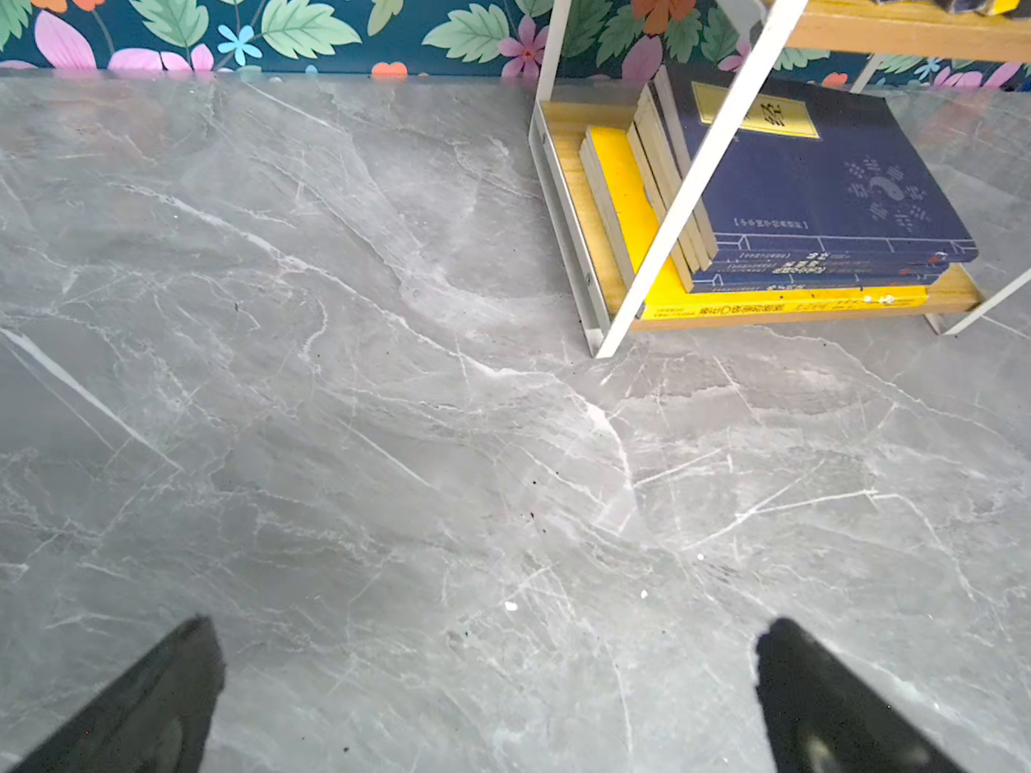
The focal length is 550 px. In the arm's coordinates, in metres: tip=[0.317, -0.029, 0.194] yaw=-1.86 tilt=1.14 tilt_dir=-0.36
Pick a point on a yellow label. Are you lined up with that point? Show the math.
Yellow label: at (779, 116)
Spot straight below the gripper: (435, 735)
Offset right in the picture ≈ 0.199 m
Offset up in the picture ≈ 0.313 m
Picture right, in the arm's axes = (cos(yaw), sin(yaw)) = (cos(-1.86), sin(-1.86)) = (-0.285, -0.958)
Picture up, in the arm's axes = (-sin(yaw), cos(yaw)) = (0.958, -0.285)
Move = offset right × picture right + offset up × picture up = 0.199 × (-0.285, -0.958) + 0.313 × (0.958, -0.285) = (0.243, -0.280) m
New position = tip + move = (0.317, -0.029) + (0.243, -0.280) = (0.560, -0.309) m
Length of the move = √(0.243² + (-0.280)²) = 0.371 m
Lined up (within 0.02 m)? 0.371 ≥ 0.02, so no
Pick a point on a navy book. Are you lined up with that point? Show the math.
Navy book: at (822, 188)
Spot straight below the gripper: (435, 735)
Offset right in the picture ≈ 0.215 m
Offset up in the picture ≈ 0.258 m
Picture right, in the arm's axes = (cos(yaw), sin(yaw)) = (cos(-1.86), sin(-1.86)) = (-0.285, -0.958)
Picture up, in the arm's axes = (-sin(yaw), cos(yaw)) = (0.958, -0.285)
Move = offset right × picture right + offset up × picture up = 0.215 × (-0.285, -0.958) + 0.258 × (0.958, -0.285) = (0.186, -0.279) m
New position = tip + move = (0.317, -0.029) + (0.186, -0.279) = (0.503, -0.308) m
Length of the move = √(0.186² + (-0.279)²) = 0.335 m
Lined up (within 0.02 m)? 0.335 ≥ 0.02, so no
